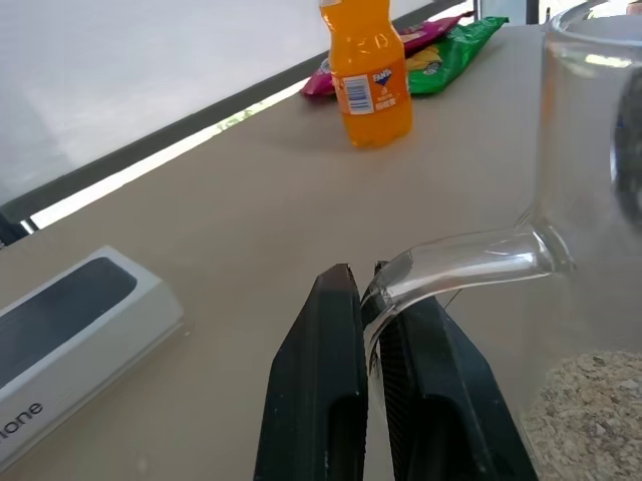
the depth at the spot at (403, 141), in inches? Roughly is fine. 15
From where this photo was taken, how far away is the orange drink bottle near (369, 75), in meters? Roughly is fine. 0.34
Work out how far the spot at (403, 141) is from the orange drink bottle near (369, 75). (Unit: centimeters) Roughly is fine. 7
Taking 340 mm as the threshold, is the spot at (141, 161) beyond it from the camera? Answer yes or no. Yes
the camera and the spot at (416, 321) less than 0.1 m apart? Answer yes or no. Yes
